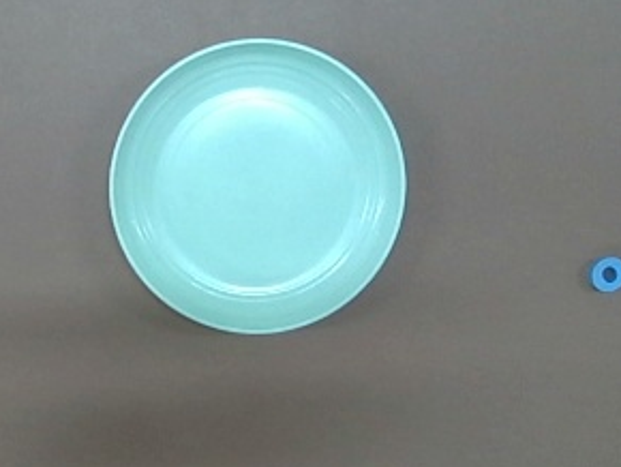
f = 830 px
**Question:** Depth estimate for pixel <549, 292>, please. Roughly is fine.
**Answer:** It's roughly 622mm from the lens.

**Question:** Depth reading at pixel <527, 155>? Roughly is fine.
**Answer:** 606mm from the camera.

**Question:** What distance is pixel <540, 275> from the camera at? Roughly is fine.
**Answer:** 619mm, roughly.

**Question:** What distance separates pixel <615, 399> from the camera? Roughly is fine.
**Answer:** Somewhere near 640mm.

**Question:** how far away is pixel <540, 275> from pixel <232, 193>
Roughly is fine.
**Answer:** I'd say 227mm.

